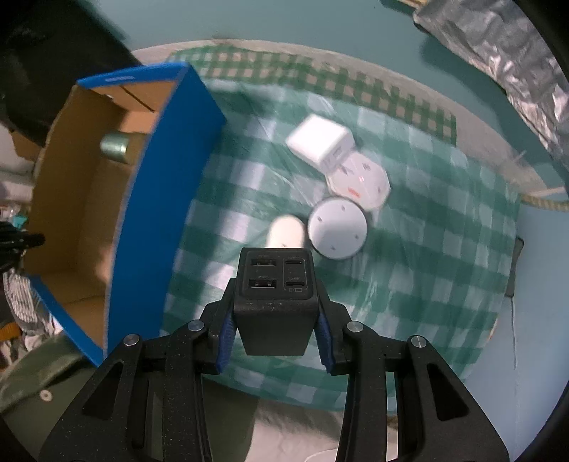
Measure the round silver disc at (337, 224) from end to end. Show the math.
Real size ≈ 5.9 cm
Endpoints: (337, 197), (337, 259)
Size in the image = 259 - 197 = 62 px
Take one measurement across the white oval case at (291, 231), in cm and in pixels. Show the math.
Real size ≈ 3.6 cm
Endpoints: (268, 231), (305, 231)
Size in the image = 305 - 268 = 37 px
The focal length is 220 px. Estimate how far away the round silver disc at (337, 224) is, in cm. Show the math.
Distance from the camera = focal length × real size / size in the image = 220 × 5.9 / 62 = 20.9 cm
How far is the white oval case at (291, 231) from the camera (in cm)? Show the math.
Distance from the camera = focal length × real size / size in the image = 220 × 3.6 / 37 = 21.4 cm
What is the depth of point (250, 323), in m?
0.090
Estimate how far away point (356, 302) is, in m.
0.223
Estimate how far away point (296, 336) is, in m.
0.099
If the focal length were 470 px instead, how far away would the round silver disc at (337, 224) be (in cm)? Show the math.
Distance from the camera = focal length × real size / size in the image = 470 × 5.9 / 62 = 44.7 cm
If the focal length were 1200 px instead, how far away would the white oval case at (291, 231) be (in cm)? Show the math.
Distance from the camera = focal length × real size / size in the image = 1200 × 3.6 / 37 = 116.8 cm
